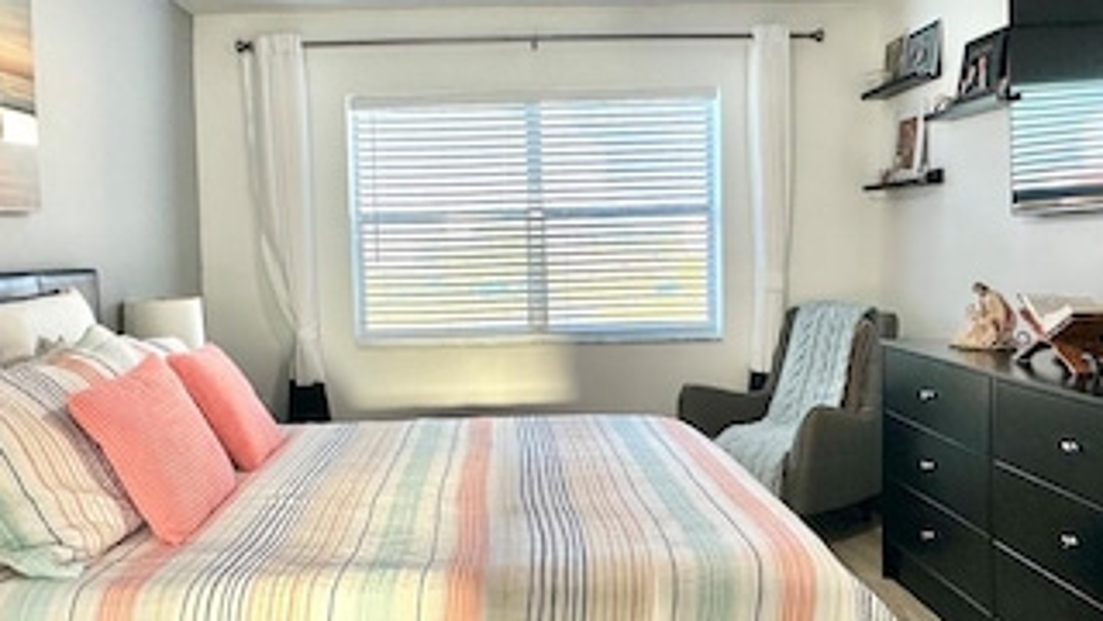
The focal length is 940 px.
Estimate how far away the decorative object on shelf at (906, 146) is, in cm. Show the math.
Edge pixels: (907, 115), (907, 185)
True size ~ 31.3 cm
Size in the image = 185 - 115 = 70 px
Distance from the camera = focal length * true size / size in the image = 940 * 31.3 / 70 = 420.3 cm
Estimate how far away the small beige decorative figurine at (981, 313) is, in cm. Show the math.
Edge pixels: (984, 282), (984, 353)
True size ~ 23.4 cm
Size in the image = 353 - 282 = 71 px
Distance from the camera = focal length * true size / size in the image = 940 * 23.4 / 71 = 309.8 cm
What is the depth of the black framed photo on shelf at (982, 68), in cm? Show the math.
Edge pixels: (987, 32), (979, 100)
True size ~ 25.2 cm
Size in the image = sqrt((987 - 979)**2 + (100 - 32)**2) = 68 px
Distance from the camera = focal length * true size / size in the image = 940 * 25.2 / 68 = 348.4 cm
